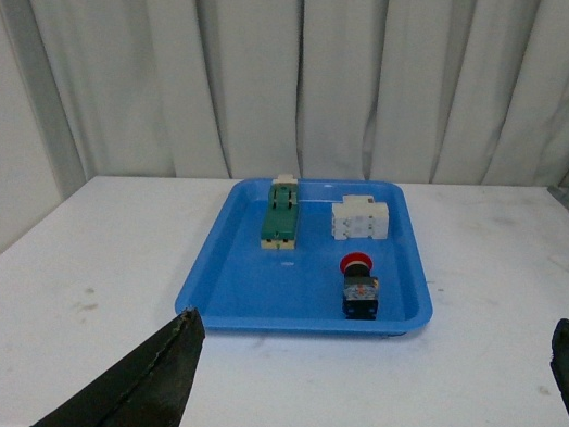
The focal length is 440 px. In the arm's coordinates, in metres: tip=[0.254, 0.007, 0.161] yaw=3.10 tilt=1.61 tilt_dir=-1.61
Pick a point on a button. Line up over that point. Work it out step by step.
Button: at (358, 281)
Where the gripper would land: below the picture
Offset right in the picture ≈ 0.026 m
Offset up in the picture ≈ 0.303 m
Picture right, in the arm's axes = (cos(yaw), sin(yaw)) = (cos(3.10), sin(3.10)) = (-0.999, 0.042)
Picture up, in the arm's axes = (-sin(yaw), cos(yaw)) = (-0.042, -0.999)
Move = offset right × picture right + offset up × picture up = 0.026 × (-0.999, 0.042) + 0.303 × (-0.042, -0.999) = (-0.039, -0.302) m
Goal = tip + move = (0.254, 0.007) + (-0.039, -0.302) = (0.215, -0.295) m
Length of the move = √((-0.039)² + (-0.302)²) = 0.305 m
Lined up to begin with (within 0.02 m)? 0.305 ≥ 0.02, so no
